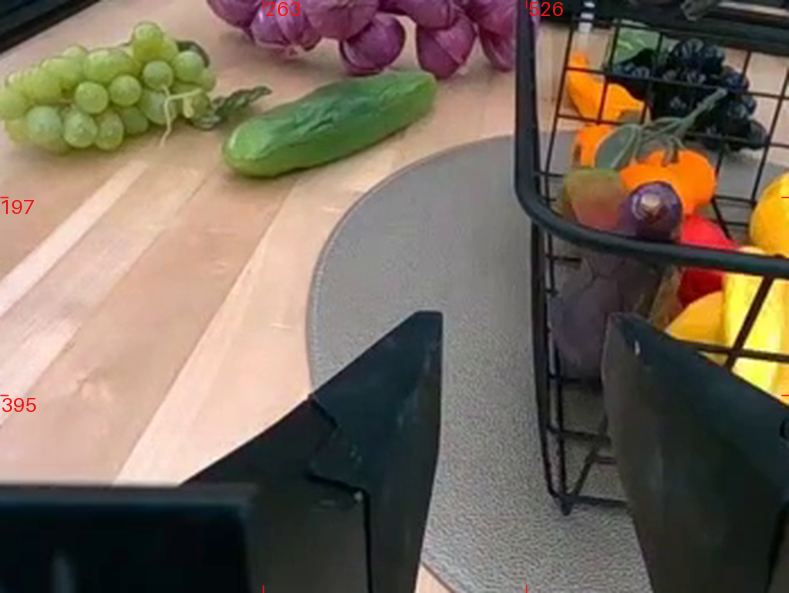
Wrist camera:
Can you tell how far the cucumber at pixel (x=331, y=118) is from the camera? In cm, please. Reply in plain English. Around 42.8 centimetres.
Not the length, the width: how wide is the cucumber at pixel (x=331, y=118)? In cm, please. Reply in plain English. About 4.1 centimetres across.
